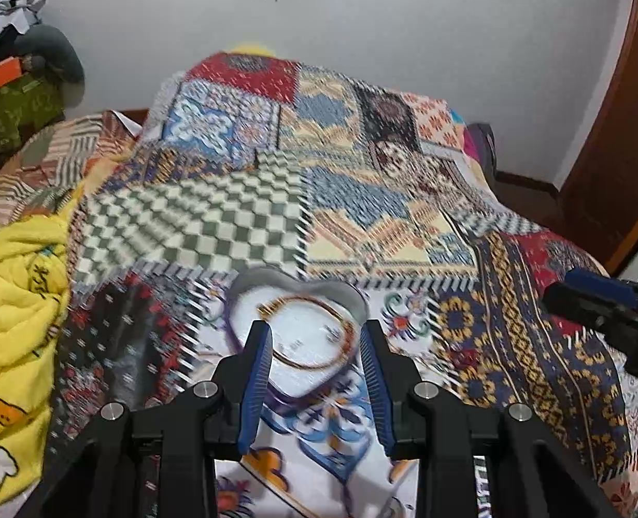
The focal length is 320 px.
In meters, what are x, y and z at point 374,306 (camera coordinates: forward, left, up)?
(0.268, -0.047, -0.041)

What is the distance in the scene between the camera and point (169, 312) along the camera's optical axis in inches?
8.86

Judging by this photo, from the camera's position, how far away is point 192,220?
26.3cm

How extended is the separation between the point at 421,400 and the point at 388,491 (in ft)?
0.443

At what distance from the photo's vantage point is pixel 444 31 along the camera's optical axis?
112.1 centimetres

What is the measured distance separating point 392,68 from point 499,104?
67.1 cm

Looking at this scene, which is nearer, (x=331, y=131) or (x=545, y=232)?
(x=545, y=232)

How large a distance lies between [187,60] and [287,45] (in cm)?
45.9

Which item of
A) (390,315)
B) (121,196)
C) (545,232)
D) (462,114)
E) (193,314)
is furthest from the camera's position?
(462,114)

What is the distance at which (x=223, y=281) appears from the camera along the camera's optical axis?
0.251 metres

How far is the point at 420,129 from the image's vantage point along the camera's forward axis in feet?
2.206

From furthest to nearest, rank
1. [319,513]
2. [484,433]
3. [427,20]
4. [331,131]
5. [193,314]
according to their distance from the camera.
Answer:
[427,20] → [331,131] → [193,314] → [319,513] → [484,433]

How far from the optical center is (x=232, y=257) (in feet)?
0.872

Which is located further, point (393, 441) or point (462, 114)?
point (462, 114)

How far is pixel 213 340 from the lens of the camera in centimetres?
21.3

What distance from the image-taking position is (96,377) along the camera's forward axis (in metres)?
0.197

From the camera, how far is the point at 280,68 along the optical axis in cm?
64.6

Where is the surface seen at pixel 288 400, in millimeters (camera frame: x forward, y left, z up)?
(170, 17, -82)

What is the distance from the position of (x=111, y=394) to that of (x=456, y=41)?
5.574 feet

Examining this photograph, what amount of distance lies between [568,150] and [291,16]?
6.444 feet

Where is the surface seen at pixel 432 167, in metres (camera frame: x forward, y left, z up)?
(0.620, -0.239, 0.191)

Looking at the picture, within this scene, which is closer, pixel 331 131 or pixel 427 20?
pixel 331 131

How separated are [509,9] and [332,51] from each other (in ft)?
3.145
